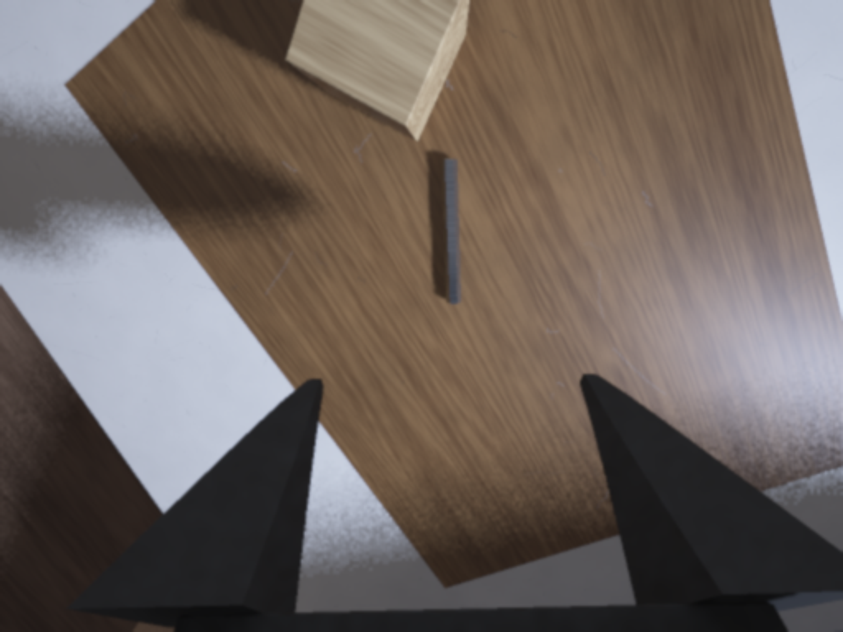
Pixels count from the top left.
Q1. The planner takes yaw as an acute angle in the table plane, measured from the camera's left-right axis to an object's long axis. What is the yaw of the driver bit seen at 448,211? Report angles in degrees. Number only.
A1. 87

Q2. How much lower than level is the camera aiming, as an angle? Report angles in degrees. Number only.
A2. 70

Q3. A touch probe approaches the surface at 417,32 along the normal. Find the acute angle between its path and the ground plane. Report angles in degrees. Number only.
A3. 90

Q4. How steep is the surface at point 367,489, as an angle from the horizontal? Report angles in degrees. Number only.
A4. 3

